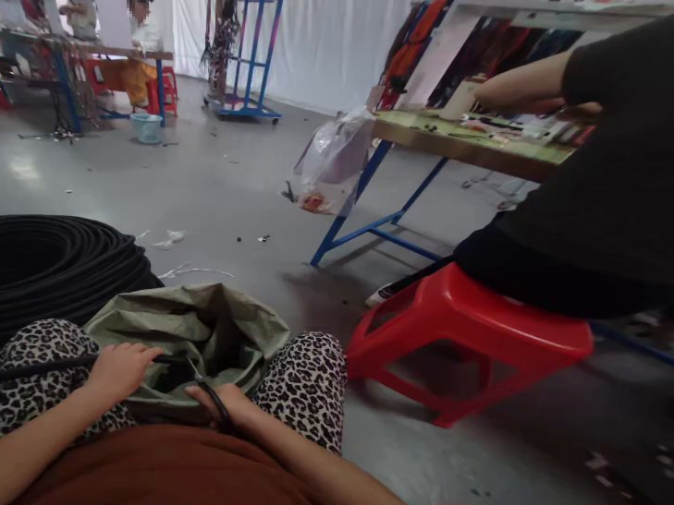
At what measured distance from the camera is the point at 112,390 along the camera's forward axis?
287mm

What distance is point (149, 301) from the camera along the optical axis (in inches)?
26.67

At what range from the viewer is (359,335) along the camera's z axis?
100.7 centimetres

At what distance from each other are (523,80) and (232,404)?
86.0 cm

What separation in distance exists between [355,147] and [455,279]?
59.1cm

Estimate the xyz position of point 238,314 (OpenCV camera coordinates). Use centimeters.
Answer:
(-26.7, 22.9, 76.2)

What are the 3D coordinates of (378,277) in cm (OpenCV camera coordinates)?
(17.8, 16.8, 153.5)

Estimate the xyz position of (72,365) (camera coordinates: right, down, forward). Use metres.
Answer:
(-0.394, 0.231, 0.332)

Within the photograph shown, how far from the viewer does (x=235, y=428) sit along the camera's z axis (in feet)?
1.132

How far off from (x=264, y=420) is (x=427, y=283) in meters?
0.630

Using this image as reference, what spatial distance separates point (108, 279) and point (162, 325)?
0.787 feet

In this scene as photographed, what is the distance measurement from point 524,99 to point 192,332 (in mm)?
991

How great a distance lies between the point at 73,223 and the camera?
723 millimetres

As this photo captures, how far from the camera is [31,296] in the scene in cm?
51.3

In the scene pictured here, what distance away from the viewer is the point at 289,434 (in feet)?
1.111

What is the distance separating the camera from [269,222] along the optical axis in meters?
1.738

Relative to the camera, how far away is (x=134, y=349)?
1.183 feet
